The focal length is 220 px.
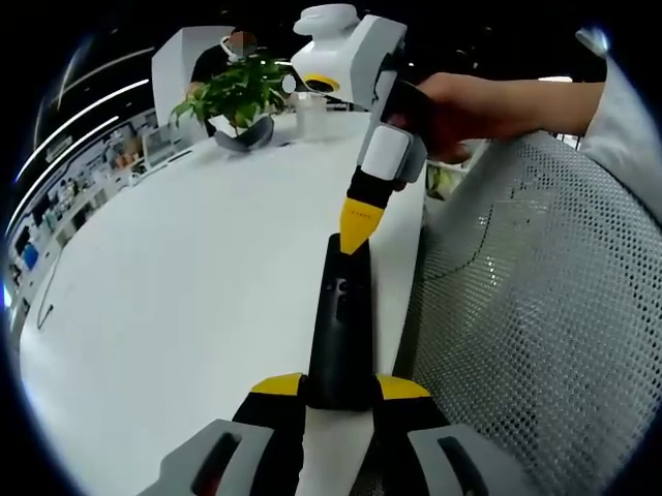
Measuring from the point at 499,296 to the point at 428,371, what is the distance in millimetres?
73

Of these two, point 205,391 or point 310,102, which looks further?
point 310,102

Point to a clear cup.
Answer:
(310, 112)

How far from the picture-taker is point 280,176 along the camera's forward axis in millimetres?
351

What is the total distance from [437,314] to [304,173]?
0.314 metres

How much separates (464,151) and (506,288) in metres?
0.106

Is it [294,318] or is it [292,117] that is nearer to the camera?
[294,318]

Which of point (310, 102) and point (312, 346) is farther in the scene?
point (310, 102)

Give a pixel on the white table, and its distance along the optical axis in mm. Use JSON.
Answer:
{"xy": [187, 289], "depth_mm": 176}

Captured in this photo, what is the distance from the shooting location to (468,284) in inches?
5.68

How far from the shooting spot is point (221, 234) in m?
0.236

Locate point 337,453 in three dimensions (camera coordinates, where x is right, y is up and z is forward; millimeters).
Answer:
(-3, -107, 91)

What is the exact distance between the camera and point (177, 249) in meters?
0.220

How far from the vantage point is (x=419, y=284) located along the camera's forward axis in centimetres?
19.8

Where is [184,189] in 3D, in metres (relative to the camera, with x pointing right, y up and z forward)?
(-0.340, 0.164, 0.359)

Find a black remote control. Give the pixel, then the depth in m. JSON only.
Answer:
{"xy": [341, 320], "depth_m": 0.134}

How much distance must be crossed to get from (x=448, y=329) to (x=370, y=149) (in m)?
0.133

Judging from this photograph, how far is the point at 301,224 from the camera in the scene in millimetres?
243

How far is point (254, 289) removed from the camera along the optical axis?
6.99 inches

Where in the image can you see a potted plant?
(235, 91)

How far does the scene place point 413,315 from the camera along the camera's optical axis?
7.23 inches
